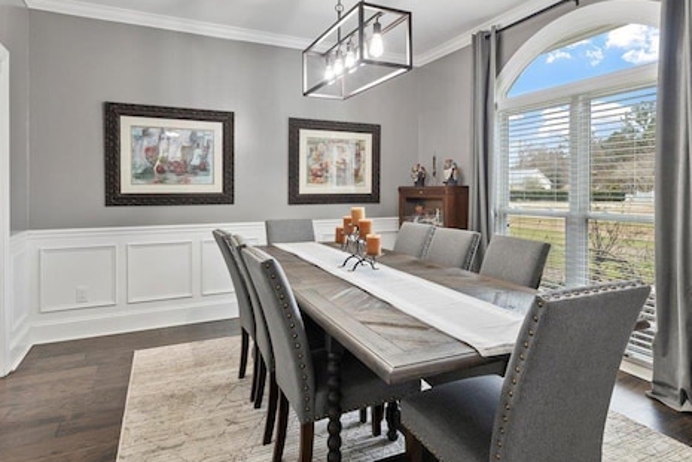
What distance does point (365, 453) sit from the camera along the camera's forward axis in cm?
229

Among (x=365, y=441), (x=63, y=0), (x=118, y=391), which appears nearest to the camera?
(x=365, y=441)

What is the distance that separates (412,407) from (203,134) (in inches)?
140

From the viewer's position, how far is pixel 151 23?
421cm

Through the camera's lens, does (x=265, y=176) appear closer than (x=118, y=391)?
No

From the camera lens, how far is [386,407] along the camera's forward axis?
2.58 metres

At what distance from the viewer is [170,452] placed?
2364 mm

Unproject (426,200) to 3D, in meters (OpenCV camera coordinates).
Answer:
(0.87, -0.33, 4.93)

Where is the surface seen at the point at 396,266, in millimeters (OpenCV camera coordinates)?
(311, 205, 2796)

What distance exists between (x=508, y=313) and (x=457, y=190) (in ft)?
9.42

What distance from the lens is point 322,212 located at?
502 centimetres

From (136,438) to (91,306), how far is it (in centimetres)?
208

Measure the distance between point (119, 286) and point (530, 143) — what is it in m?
3.80

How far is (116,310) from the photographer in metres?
4.29

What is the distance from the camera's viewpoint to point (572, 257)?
3.60m

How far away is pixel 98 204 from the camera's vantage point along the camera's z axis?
4201 mm

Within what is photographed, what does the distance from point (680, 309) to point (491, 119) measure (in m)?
2.24

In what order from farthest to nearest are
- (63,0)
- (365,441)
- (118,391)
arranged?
1. (63,0)
2. (118,391)
3. (365,441)

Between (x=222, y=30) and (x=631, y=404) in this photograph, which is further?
(x=222, y=30)

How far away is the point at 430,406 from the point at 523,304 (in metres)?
0.58

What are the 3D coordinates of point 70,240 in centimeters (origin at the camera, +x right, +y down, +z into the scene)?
(-228, 7, 411)

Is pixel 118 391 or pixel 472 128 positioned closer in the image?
pixel 118 391

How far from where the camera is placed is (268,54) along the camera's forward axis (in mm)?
4666
